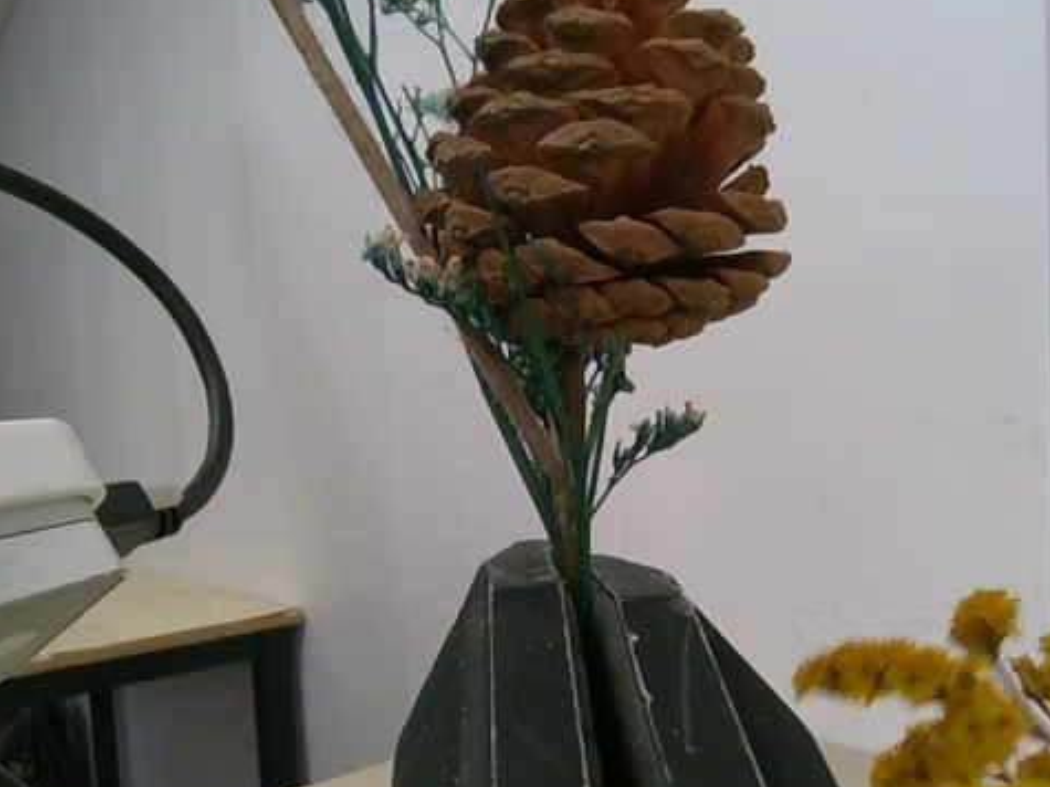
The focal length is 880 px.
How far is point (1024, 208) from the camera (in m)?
0.577
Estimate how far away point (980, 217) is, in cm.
59.7
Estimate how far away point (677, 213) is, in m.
0.092
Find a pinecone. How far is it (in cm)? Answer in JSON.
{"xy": [609, 113], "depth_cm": 9.0}
